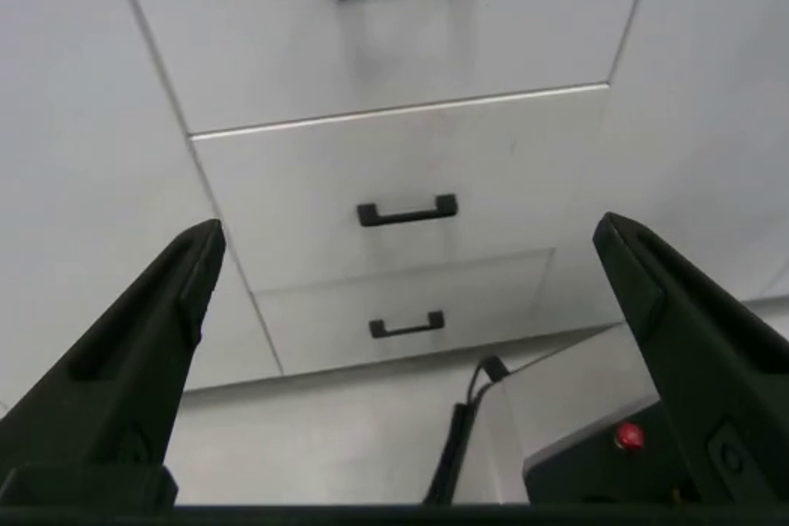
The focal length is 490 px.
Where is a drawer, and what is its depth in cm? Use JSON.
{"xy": [278, 53], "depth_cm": 35.7}
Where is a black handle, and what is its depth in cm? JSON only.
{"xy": [437, 321], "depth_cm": 64.7}
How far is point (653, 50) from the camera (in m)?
0.42
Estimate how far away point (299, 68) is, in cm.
36.9
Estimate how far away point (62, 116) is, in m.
0.36
